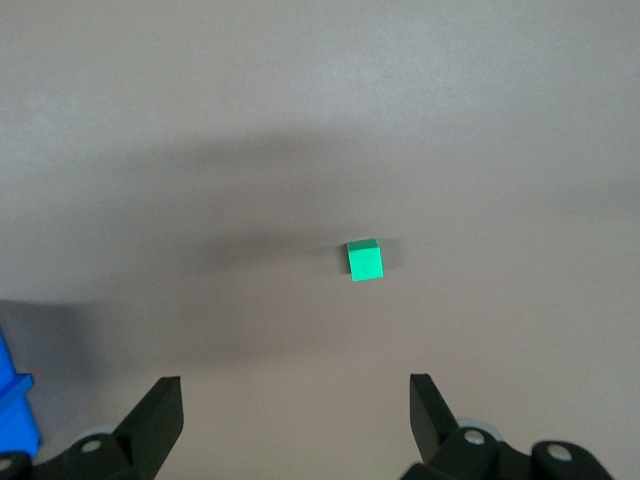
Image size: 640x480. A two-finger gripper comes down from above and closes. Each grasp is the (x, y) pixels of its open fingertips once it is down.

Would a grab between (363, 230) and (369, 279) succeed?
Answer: Yes

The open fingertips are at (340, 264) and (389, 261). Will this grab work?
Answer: Yes

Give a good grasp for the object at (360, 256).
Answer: [[341, 260], [387, 252]]

